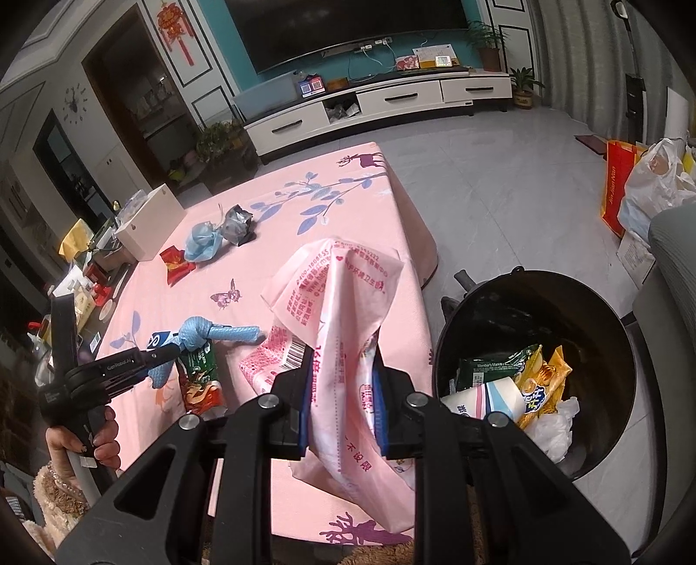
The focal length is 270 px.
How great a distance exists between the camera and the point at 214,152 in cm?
183.6

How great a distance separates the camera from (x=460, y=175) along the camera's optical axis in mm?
1108

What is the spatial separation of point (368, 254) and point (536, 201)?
3.725ft

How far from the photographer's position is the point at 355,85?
1488 mm

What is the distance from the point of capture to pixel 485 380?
12.32 inches

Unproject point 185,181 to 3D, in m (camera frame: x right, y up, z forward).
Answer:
(-1.906, 1.207, 2.628)

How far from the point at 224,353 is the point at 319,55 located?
2140 mm

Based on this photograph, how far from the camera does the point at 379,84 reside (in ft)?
4.799

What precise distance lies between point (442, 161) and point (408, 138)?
0.419 meters

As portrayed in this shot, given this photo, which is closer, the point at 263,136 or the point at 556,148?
the point at 556,148

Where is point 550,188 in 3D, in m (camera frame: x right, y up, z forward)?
(0.924, 0.422, 0.890)

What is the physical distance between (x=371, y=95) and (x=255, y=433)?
198.4 cm

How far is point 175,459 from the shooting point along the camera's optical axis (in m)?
0.045

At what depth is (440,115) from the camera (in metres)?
1.624

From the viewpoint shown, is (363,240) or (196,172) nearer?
(363,240)

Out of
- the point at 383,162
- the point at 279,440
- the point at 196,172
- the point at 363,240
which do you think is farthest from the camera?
the point at 196,172

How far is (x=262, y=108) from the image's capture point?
5.352 ft

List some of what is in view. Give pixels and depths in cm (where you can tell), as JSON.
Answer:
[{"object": "crumpled pink plastic package", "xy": [343, 304], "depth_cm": 9.6}, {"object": "black trash bin", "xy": [609, 312]}]
